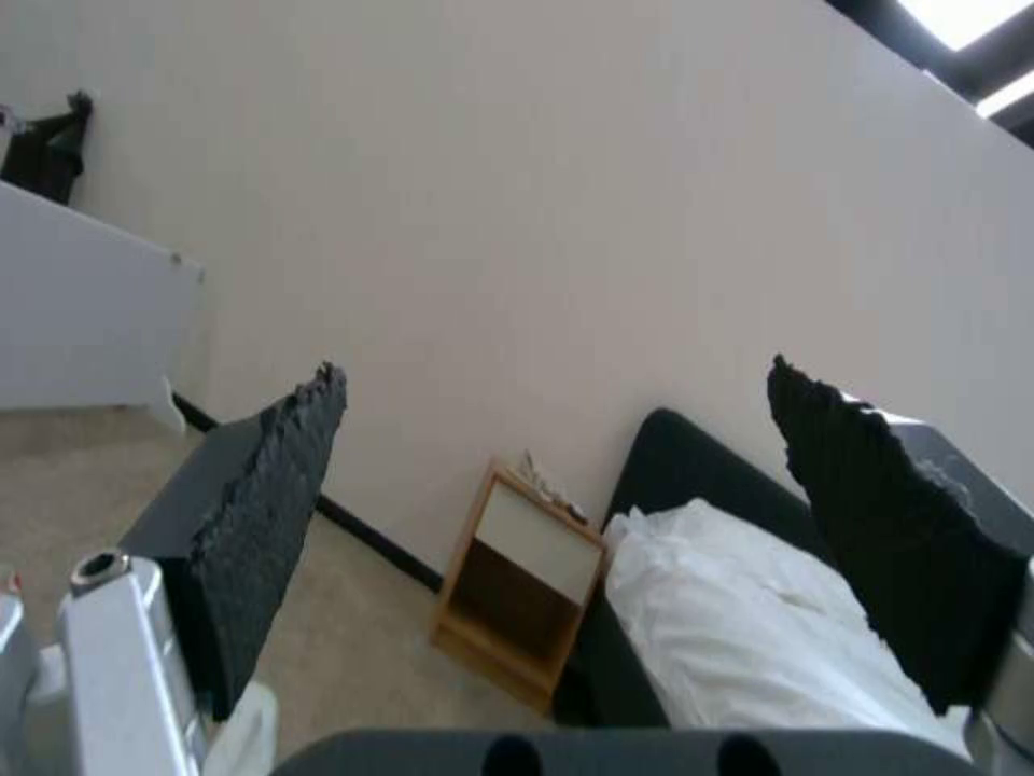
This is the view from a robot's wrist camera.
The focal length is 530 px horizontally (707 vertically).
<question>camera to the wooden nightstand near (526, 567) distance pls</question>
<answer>~157.2 cm</answer>
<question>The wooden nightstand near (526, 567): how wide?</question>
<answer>~41.2 cm</answer>
